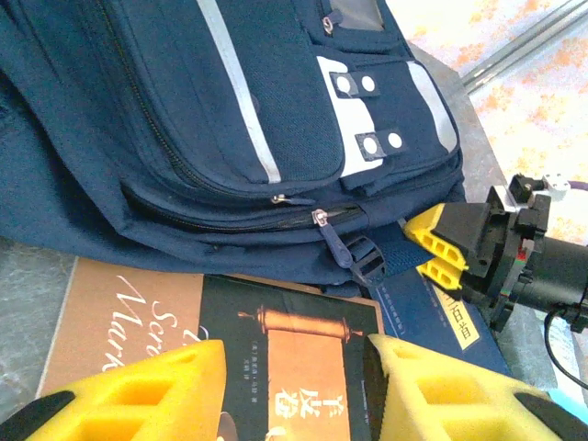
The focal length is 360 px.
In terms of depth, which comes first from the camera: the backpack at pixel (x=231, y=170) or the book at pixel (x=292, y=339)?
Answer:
backpack
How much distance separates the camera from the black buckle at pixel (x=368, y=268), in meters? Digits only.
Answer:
0.243
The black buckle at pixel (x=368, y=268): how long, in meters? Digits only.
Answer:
0.034
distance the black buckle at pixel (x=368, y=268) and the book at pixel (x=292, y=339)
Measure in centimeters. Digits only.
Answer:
6.9
